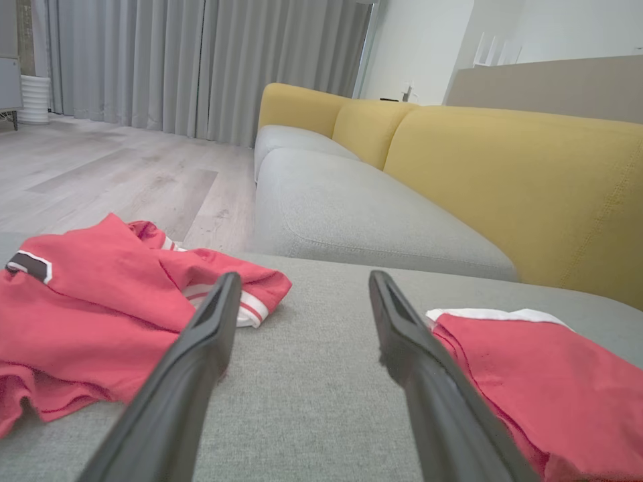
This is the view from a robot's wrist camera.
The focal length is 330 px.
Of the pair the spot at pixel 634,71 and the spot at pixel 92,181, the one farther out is the spot at pixel 92,181.
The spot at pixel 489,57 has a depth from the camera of 67.3 inches.
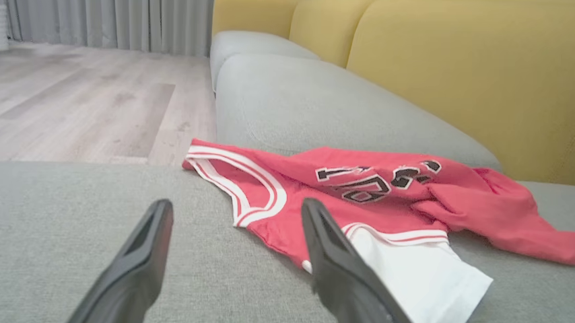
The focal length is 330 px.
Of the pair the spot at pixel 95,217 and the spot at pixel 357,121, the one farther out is the spot at pixel 357,121.
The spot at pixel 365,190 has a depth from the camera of 13.8 inches.
